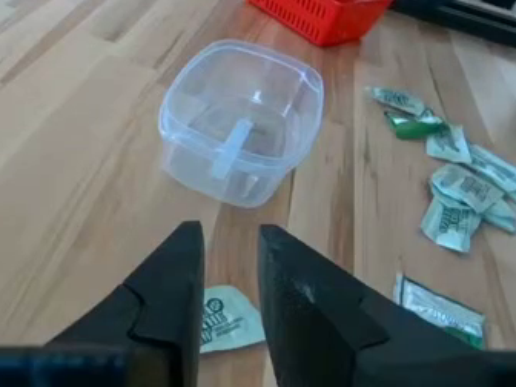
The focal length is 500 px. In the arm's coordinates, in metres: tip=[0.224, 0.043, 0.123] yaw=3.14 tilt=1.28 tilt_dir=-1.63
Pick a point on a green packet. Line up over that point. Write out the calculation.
Green packet: pixel (441, 310)
Going straight down, the gripper lands: below the image
Error right in the image ≈ 0.160 m
Error up in the image ≈ 0.101 m
Image right, in the arm's axes = (cos(yaw), sin(yaw)) = (cos(3.14), sin(3.14)) = (-1.000, 0.002)
Image up, in the arm's axes = (-sin(yaw), cos(yaw)) = (-0.002, -1.000)
Move = error right × image right + error up × image up = 0.160 × (-1.000, 0.002) + 0.101 × (-0.002, -1.000) = (-0.160, -0.101) m
New position = tip + move = (0.224, 0.043) + (-0.160, -0.101) = (0.064, -0.058) m
Length of the move = √((-0.160)² + (-0.101)²) = 0.189 m
Lined up before moving (within 0.02 m)? 0.189 ≥ 0.02, so no
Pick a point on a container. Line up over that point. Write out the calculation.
Container: pixel (243, 100)
Going straight down, the gripper lands: below the image
Error right in the image ≈ 0.056 m
Error up in the image ≈ 0.291 m
Image right, in the arm's axes = (cos(yaw), sin(yaw)) = (cos(3.14), sin(3.14)) = (-1.000, 0.002)
Image up, in the arm's axes = (-sin(yaw), cos(yaw)) = (-0.002, -1.000)
Move = error right × image right + error up × image up = 0.056 × (-1.000, 0.002) + 0.291 × (-0.002, -1.000) = (-0.057, -0.291) m
New position = tip + move = (0.224, 0.043) + (-0.057, -0.291) = (0.167, -0.248) m
Length of the move = √((-0.057)² + (-0.291)²) = 0.297 m
Lined up before moving (within 0.02 m)? 0.297 ≥ 0.02, so no
